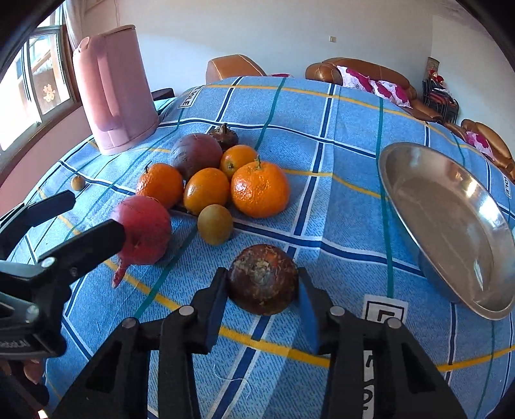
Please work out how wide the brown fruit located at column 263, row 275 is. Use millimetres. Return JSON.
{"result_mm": 39}
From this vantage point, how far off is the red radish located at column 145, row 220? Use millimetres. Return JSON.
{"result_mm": 112}
